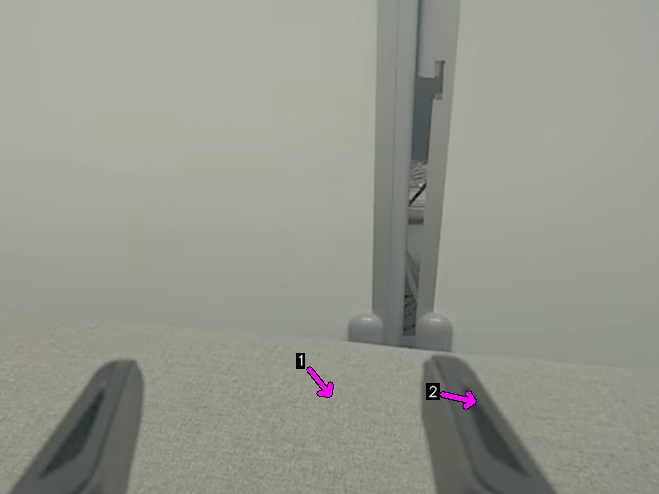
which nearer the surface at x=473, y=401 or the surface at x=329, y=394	surface at x=473, y=401
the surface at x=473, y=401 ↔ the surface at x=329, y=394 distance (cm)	32
